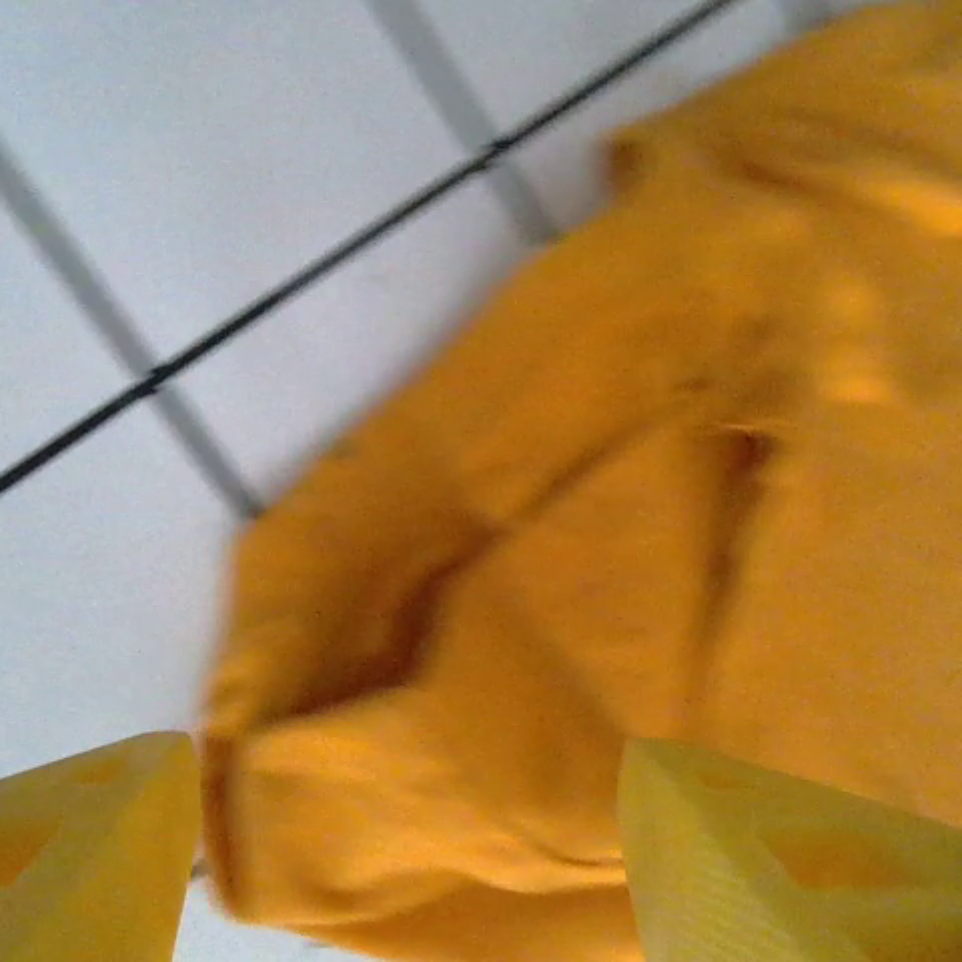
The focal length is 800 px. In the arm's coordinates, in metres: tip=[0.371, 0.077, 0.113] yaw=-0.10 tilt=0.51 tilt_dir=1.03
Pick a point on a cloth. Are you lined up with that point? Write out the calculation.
Cloth: pixel (710, 492)
Where the gripper would land: (311, 630)
Gap right in the picture ~ 0.103 m
Gap up in the picture ~ 0.032 m
Picture right, in the arm's axes = (cos(yaw), sin(yaw)) = (cos(-0.10), sin(-0.10)) = (0.995, -0.100)
Picture up, in the arm's axes = (-sin(yaw), cos(yaw)) = (0.100, 0.995)
Move = gap right * picture right + gap up * picture up = 0.103 * (0.995, -0.100) + 0.032 * (0.100, 0.995) = (0.106, 0.022) m
New position = tip + move = (0.371, 0.077) + (0.106, 0.022) = (0.477, 0.099) m
Distance to move = sqrt(0.106**2 + 0.022**2) = 0.108 m
Lined up (within 0.02 m)? 0.108 >= 0.02, so no
